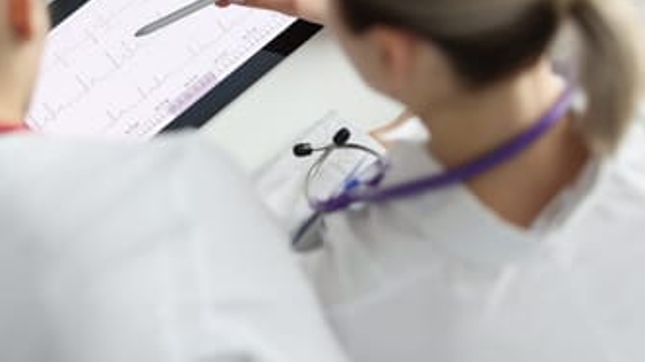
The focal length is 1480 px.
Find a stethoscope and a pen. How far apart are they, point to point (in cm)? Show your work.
Stethoscope: at (405, 188), depth ≈ 127.0 cm
Pen: at (202, 2), depth ≈ 152.6 cm
Offset across the image ≈ 23.8 cm
Depth offset = 152.6 − 127.0 = 25.6 cm
Straight-line distance = √(offset across the image² + depth offset²) = √(23.8² + 25.6²) = 35.0 cm
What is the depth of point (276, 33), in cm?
155.6
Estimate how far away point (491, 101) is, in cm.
123.2
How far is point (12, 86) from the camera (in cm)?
126.1
